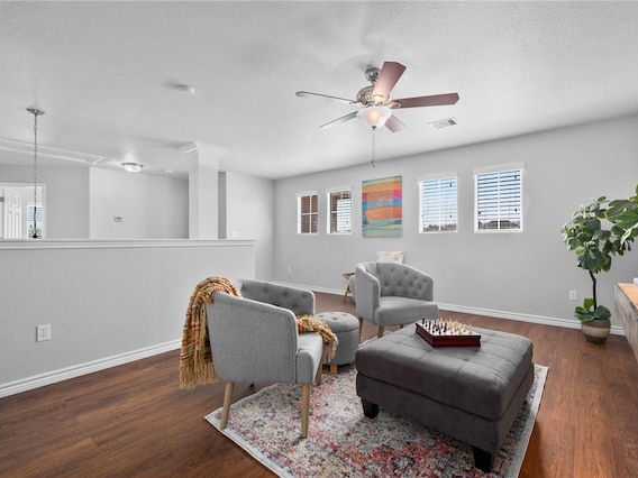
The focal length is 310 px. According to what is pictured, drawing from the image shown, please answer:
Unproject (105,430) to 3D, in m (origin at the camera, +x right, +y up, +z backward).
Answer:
(-1.26, -1.14, -1.91)

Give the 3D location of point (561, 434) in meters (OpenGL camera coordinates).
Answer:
(1.40, -1.13, -1.75)

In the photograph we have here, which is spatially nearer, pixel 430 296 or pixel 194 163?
pixel 430 296

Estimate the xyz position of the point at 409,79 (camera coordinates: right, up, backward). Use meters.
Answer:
(0.79, 1.39, -2.69)

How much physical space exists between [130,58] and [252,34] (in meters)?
1.06

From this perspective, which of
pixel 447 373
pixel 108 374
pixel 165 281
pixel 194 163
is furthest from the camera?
pixel 194 163

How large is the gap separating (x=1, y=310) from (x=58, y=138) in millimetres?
3221

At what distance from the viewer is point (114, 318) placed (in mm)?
2915

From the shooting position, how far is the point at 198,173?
481cm

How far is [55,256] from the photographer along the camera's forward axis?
2.61 metres

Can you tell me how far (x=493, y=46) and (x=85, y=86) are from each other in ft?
11.5

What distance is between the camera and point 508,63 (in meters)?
2.44

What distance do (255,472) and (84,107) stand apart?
387 centimetres

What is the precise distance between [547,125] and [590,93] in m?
0.80

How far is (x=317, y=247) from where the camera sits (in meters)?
6.79

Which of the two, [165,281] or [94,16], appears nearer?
[94,16]

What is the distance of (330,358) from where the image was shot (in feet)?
7.44

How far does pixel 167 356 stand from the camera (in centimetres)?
312

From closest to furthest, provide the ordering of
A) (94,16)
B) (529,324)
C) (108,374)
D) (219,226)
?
(94,16), (108,374), (529,324), (219,226)

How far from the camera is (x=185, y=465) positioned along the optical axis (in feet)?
5.20

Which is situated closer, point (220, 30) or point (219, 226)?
point (220, 30)

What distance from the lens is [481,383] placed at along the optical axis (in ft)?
4.81

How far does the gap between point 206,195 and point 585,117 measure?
5002mm
